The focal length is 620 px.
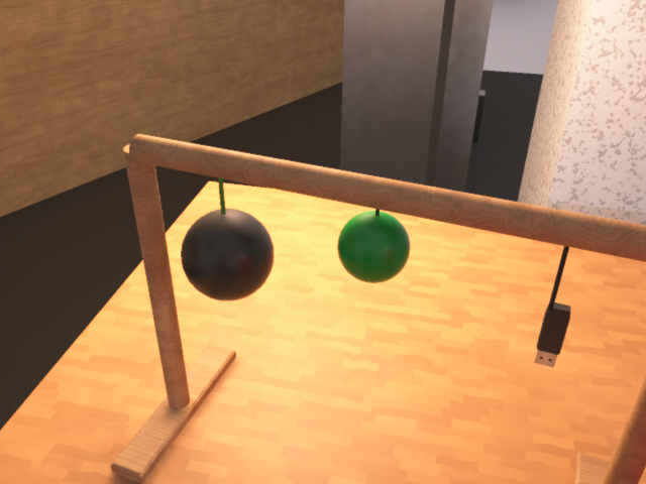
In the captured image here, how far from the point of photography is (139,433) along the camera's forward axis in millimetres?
530

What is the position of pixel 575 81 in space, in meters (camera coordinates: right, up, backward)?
(0.415, 0.265, -1.021)

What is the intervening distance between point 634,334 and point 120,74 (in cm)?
252.9

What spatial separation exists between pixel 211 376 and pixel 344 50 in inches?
78.11

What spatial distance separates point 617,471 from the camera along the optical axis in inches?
15.91

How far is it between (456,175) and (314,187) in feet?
7.35

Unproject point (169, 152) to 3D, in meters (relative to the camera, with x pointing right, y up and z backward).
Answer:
(-0.102, 0.059, -0.408)

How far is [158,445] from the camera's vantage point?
1.704 ft

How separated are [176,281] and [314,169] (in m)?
0.41

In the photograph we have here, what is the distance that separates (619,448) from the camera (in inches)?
15.71

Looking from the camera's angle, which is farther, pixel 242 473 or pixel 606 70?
pixel 606 70

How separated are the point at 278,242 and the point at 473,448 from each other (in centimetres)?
37.8

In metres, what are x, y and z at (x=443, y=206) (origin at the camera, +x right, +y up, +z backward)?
(0.068, 0.020, -0.352)

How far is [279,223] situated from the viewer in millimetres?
851

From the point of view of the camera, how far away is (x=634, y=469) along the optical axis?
1.298 feet

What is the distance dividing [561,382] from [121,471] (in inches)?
16.21

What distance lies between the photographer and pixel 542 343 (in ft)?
1.26

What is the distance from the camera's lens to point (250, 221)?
0.43m

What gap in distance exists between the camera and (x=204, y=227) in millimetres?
420
